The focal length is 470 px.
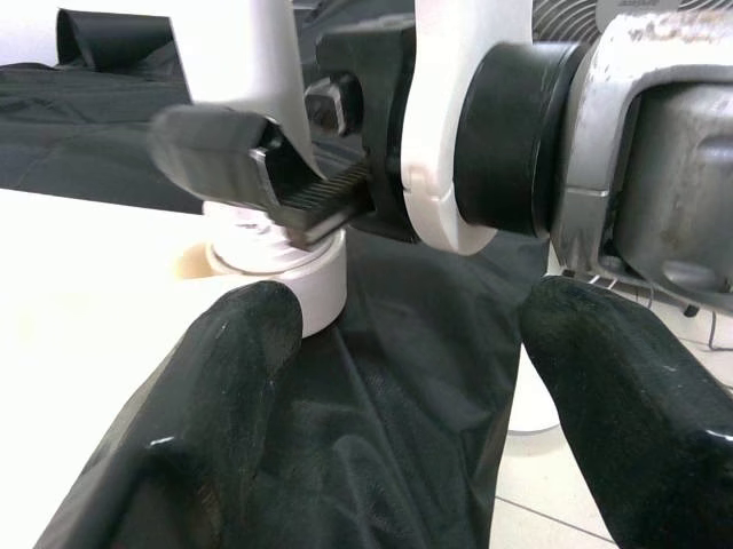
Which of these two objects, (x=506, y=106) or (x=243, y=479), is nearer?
(x=243, y=479)

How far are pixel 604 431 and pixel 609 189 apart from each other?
0.05 m

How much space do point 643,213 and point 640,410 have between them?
0.05 m

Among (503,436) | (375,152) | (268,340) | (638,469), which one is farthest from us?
(503,436)

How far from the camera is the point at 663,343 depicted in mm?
66

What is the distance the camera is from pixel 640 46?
8.6cm

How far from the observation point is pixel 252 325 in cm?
7.7

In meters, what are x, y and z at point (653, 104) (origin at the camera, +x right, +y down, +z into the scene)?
(0.052, -0.032, 0.086)

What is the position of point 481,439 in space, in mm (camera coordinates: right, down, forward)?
(40, 60, 171)

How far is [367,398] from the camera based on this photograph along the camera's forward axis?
0.598 feet

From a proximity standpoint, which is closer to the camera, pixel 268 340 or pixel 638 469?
pixel 638 469

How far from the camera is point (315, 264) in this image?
0.587 ft

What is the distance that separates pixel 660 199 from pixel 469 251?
56mm

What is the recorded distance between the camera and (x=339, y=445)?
166mm

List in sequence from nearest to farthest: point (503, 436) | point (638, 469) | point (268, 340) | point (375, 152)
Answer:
point (638, 469), point (268, 340), point (375, 152), point (503, 436)

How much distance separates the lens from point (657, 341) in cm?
6.6

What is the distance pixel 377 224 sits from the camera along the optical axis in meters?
0.15

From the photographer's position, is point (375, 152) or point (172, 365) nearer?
point (172, 365)

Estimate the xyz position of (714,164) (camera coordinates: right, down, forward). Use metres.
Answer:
(0.059, -0.019, 0.080)

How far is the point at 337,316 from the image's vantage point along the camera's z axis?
0.681ft

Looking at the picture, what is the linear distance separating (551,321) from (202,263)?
0.540 feet

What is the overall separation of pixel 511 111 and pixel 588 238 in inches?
1.27

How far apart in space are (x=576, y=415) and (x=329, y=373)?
12.7cm
